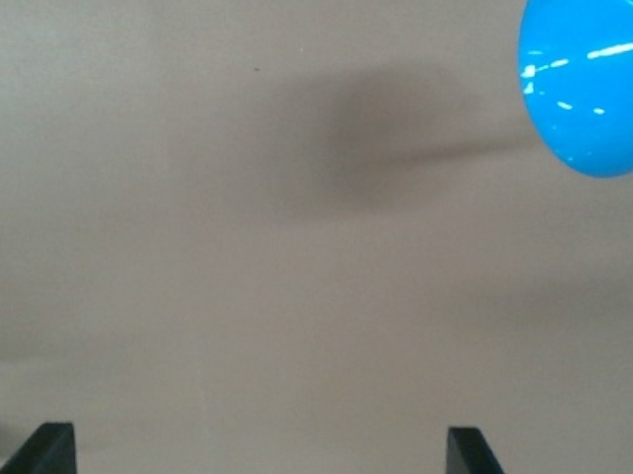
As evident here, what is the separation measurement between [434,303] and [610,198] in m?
0.179

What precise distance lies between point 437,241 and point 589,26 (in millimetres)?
296

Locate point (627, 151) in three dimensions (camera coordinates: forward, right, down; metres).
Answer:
(0.299, 0.147, -0.041)

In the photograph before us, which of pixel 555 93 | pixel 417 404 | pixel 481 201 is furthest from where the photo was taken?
pixel 417 404

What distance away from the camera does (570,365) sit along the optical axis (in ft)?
1.929

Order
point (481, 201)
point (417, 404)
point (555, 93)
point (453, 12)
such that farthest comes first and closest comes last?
point (417, 404), point (481, 201), point (453, 12), point (555, 93)

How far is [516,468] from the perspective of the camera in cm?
61.3

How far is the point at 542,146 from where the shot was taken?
0.544 metres

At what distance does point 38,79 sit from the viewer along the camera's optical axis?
1.778ft

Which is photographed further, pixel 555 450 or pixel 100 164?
pixel 555 450

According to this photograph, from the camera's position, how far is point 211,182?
1.832 feet

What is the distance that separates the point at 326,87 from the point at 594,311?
12.34 inches

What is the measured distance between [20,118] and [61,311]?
0.180 metres

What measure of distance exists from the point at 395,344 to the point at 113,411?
0.277 metres

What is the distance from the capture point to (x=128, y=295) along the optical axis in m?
0.584

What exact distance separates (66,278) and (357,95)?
1.029 ft

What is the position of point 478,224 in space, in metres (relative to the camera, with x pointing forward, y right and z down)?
(0.560, 0.143, -0.011)

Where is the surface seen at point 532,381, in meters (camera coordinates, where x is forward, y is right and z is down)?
(0.592, 0.200, 0.134)

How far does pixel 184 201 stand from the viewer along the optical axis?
0.563 m

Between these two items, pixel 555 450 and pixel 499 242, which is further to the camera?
pixel 555 450

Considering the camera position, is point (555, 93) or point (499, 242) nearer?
point (555, 93)

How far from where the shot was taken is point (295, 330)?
0.588m

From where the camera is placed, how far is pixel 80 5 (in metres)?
0.527
